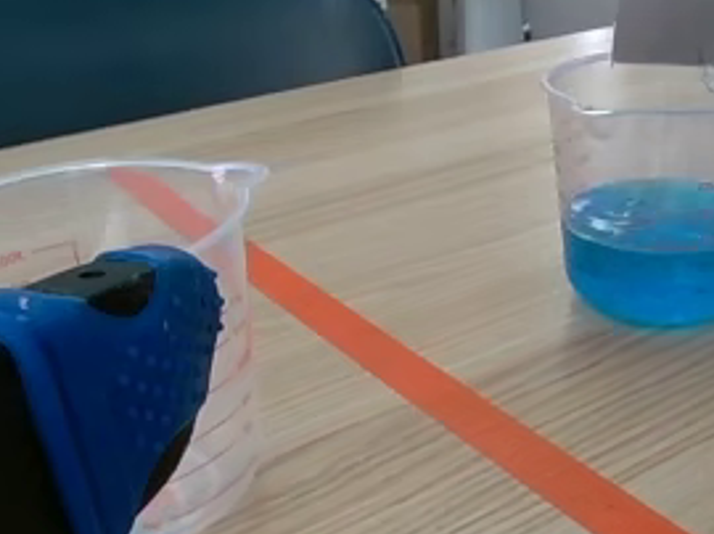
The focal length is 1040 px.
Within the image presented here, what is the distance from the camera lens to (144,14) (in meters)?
0.77

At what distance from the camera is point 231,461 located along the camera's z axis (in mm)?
297

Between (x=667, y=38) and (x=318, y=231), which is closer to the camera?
(x=667, y=38)

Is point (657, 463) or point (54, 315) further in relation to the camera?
point (657, 463)

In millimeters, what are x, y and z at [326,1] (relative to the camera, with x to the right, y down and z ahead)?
(-20, -196, 790)

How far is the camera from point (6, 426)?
0.09 metres

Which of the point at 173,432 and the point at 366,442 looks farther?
the point at 366,442

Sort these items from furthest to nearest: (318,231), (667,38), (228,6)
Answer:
(228,6) → (318,231) → (667,38)

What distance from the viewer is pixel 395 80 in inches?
29.50

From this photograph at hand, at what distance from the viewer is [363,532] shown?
0.941 ft

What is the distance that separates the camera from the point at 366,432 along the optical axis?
33.4 cm

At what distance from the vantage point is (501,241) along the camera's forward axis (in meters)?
0.47

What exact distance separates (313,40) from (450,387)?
1.575ft

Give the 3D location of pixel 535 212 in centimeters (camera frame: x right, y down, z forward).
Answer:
(8.6, -2.6, 49.6)

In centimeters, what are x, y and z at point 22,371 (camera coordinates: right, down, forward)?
(-2.6, 0.9, 8.9)

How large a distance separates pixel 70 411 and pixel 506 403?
0.854 feet

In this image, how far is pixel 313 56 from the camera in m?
0.78

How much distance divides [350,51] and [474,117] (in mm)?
164

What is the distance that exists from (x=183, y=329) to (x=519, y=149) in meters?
0.49

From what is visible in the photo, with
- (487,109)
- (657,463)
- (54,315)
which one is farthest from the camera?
(487,109)

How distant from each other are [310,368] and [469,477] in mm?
89

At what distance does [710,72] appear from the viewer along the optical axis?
0.38 meters

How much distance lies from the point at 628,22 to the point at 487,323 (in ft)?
0.40
